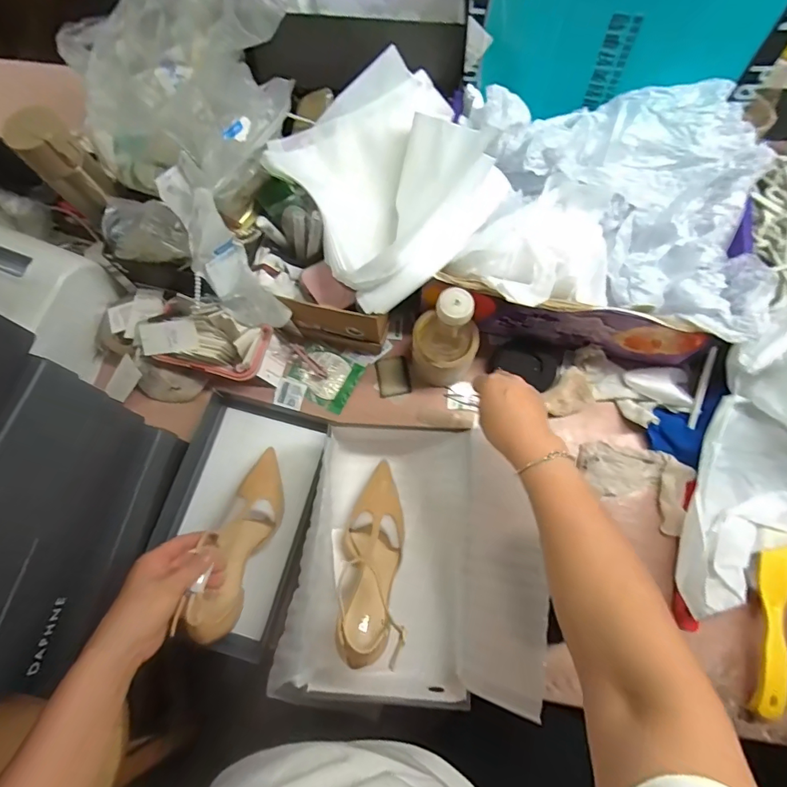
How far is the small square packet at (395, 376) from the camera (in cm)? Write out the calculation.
Edge pixels: (388, 355), (395, 396)
Physical size across the view ~ 6.2 cm
Size in pixels = sqrt((395 - 388)**2 + (396 - 355)**2) = 42 px
Focal length ~ 450 px
Depth = focal length * physical size / size in pixels = 450 * 6.2 / 42 = 66.4 cm
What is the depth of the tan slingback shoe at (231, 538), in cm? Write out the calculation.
Edge pixels: (274, 452), (192, 640)
Physical size across the view ~ 24.9 cm
Size in pixels = sqrt((274 - 192)**2 + (640 - 452)**2) = 205 px
Depth = focal length * physical size / size in pixels = 450 * 24.9 / 205 = 54.7 cm
